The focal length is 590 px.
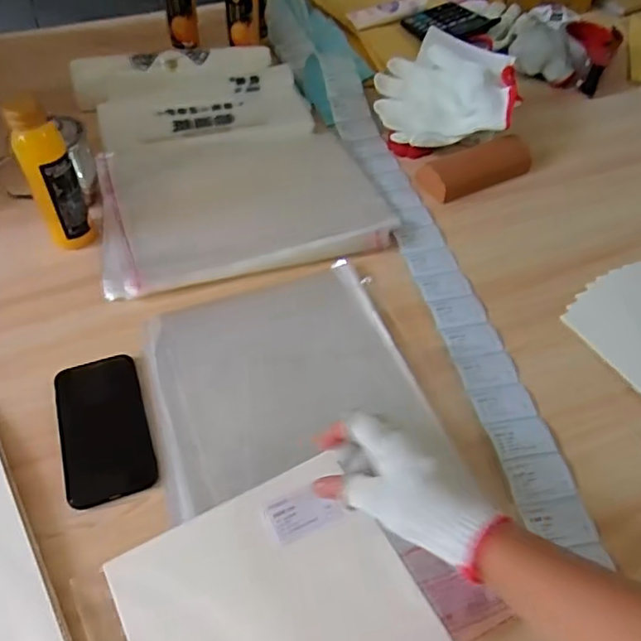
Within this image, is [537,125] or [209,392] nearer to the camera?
[209,392]

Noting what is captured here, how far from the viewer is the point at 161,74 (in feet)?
2.833

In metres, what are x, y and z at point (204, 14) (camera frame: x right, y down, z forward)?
(-0.209, -0.554, 1.069)

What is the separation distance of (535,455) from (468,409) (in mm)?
72

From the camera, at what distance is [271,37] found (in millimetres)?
1023

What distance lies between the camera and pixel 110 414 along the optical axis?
1.831 ft

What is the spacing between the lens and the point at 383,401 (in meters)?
0.575

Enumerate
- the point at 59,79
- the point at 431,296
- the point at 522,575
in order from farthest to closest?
1. the point at 59,79
2. the point at 431,296
3. the point at 522,575

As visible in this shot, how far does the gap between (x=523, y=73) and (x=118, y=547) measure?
897mm

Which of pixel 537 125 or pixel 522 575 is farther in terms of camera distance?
pixel 537 125

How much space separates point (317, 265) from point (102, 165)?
0.309 metres

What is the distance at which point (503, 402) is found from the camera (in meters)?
0.575

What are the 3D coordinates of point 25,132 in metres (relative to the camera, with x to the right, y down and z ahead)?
(-0.299, -0.191, 0.598)

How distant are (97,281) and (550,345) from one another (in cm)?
50.0

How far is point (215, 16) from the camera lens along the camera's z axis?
107.5cm

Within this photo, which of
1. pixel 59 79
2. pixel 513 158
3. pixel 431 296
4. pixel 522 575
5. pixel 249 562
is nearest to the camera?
pixel 522 575

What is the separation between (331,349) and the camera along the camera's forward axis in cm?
61.7

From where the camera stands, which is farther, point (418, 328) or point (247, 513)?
point (418, 328)

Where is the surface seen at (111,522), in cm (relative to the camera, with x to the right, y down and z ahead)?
(-17.4, 16.8, 49.1)

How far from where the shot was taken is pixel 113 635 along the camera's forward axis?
431mm

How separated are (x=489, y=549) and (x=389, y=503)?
0.073 meters

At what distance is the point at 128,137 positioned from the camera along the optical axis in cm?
80.9

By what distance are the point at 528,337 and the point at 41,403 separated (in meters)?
0.488
